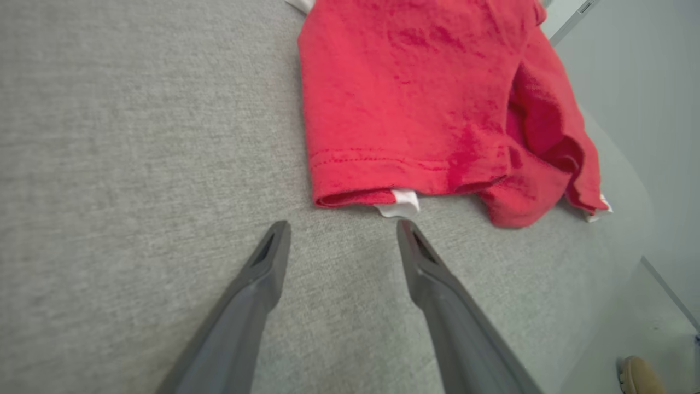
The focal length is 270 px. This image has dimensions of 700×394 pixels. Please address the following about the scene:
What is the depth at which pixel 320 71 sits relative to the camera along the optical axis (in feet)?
0.414

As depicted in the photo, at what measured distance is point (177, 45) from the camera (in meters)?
0.115

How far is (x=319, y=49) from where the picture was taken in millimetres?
129

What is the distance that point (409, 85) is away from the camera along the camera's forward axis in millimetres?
144

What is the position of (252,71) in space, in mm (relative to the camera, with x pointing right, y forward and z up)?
(-47, 129, 59)

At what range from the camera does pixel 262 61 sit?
0.135 m

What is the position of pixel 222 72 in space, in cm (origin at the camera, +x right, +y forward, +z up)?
(-5.8, 12.0, 5.4)

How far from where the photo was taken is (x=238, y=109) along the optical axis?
11.7cm

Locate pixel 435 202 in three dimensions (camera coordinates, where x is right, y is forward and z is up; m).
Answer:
(0.048, 0.148, -0.006)

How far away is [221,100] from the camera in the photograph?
11.4cm

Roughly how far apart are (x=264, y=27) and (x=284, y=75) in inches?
1.34

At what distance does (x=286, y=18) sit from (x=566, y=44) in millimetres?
980

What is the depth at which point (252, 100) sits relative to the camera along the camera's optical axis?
4.81 inches

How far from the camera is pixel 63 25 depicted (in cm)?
9.4
